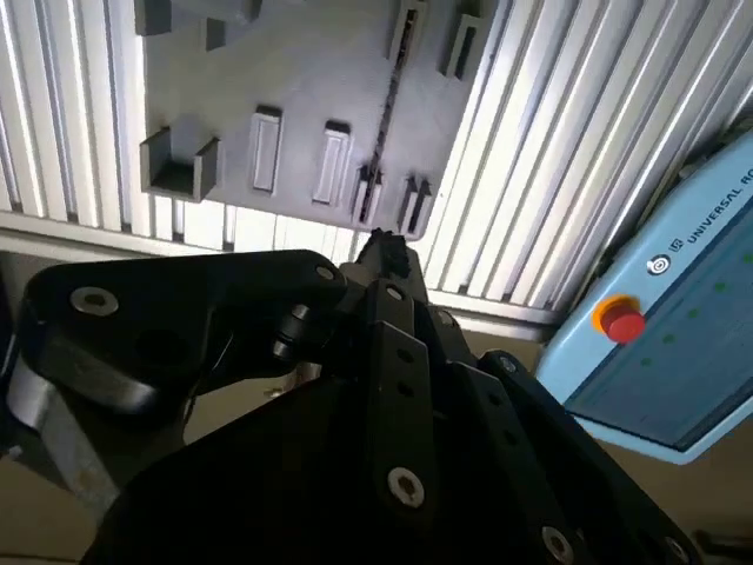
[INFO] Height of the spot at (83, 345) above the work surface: 28 centimeters.
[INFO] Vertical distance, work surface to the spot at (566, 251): 0 centimeters.
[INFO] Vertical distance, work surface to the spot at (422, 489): 29 centimeters.
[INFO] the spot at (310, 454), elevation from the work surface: 29 centimeters.
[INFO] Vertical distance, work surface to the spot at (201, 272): 25 centimeters.
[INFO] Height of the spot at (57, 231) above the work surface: 0 centimeters.
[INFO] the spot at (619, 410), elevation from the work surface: 4 centimeters.
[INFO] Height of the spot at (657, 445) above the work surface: 4 centimeters.
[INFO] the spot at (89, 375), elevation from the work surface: 28 centimeters.
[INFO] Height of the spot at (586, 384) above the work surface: 4 centimeters.
